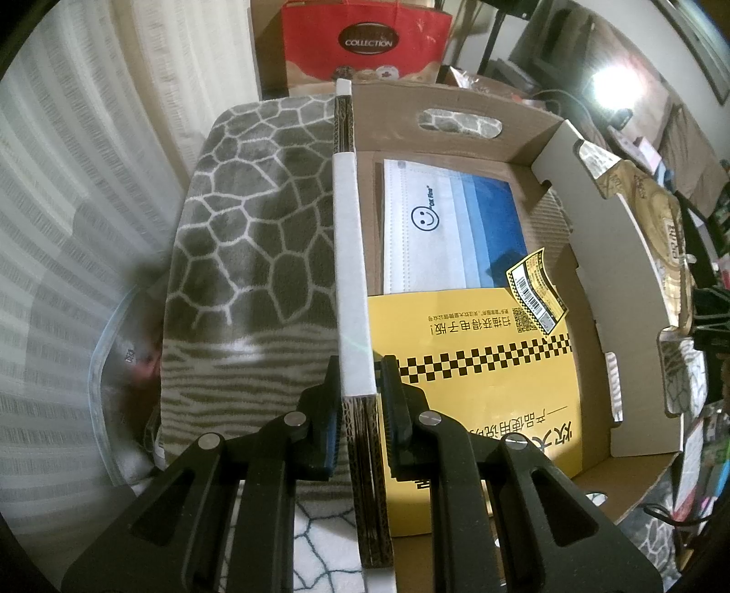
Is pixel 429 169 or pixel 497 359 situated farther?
pixel 429 169

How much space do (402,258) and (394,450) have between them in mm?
123

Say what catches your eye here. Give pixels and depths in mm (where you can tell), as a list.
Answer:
- cardboard box (348,255)
- yellow booklet (483,365): 146 mm

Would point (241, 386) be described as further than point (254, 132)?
No

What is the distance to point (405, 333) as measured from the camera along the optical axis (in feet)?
0.503

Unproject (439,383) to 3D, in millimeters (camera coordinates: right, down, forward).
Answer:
(43, 49, 142)

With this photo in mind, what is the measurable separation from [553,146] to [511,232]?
0.382 feet

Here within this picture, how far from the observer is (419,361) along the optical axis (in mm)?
147

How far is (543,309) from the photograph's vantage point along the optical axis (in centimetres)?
16.2

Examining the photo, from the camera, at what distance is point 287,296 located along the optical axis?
0.542 feet

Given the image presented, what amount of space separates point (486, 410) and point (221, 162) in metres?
0.269

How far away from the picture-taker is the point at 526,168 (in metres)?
0.229

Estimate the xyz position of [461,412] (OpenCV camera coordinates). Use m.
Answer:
(0.056, 0.065, 0.136)

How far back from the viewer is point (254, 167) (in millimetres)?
200

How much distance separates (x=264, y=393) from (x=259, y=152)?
18.9 centimetres

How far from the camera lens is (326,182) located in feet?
0.655

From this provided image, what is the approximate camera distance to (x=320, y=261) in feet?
0.575
